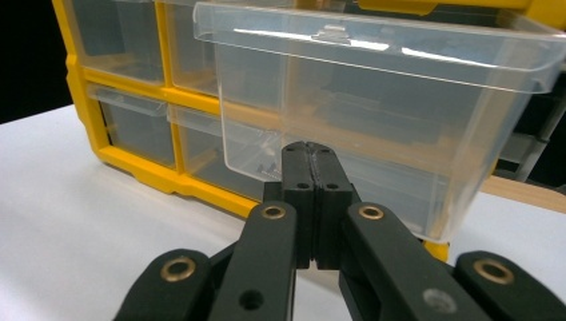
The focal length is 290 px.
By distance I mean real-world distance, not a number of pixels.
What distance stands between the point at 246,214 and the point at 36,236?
18.7cm

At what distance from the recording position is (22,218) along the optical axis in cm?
27.6

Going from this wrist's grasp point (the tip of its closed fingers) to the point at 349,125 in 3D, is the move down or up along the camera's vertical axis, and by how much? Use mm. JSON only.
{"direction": "up", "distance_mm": 29}

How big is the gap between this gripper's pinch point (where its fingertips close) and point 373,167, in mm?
95

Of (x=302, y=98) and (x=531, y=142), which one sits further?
(x=531, y=142)

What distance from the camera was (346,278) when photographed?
0.262ft

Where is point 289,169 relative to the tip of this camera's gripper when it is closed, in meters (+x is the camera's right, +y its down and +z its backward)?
(-0.007, -0.004, 0.016)

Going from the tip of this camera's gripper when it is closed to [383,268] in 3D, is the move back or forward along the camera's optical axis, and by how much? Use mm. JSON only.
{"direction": "back", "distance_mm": 57}

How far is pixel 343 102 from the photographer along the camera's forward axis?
0.179 meters

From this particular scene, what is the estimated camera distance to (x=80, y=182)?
0.329 m

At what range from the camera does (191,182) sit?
0.304 meters

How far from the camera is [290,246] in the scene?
2.46 inches

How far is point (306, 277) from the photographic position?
24.0cm

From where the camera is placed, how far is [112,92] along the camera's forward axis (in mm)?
295

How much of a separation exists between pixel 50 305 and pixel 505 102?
1.016ft

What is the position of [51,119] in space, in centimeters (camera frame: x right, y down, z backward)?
(-37.2, -6.5, -46.3)

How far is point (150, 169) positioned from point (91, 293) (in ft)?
0.452

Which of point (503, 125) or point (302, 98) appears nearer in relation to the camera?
point (503, 125)

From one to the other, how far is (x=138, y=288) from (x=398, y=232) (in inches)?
2.18

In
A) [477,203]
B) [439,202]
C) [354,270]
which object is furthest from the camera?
[477,203]

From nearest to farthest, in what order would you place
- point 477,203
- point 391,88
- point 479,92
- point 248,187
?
1. point 479,92
2. point 391,88
3. point 248,187
4. point 477,203

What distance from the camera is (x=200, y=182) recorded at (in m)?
0.304

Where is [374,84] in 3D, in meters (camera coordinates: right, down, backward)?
(0.052, -0.043, -0.165)

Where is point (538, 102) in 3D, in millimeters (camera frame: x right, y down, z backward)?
(1183, -268, -1331)

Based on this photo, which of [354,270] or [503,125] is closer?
[354,270]

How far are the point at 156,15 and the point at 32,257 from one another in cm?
22.4

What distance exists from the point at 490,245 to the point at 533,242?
0.050m
